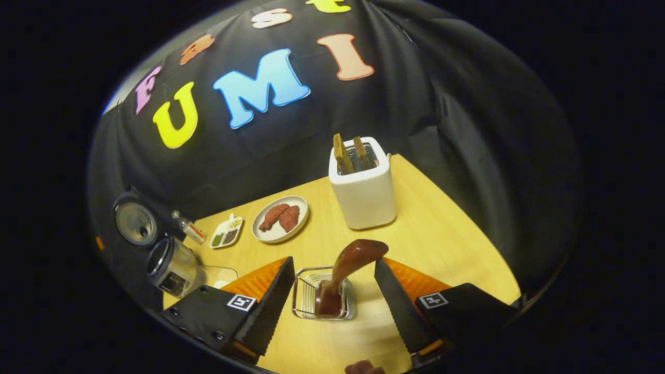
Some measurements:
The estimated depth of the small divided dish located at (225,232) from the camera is 20 inches.
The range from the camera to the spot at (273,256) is 15 inches.
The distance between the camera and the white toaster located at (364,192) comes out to 11 inches.
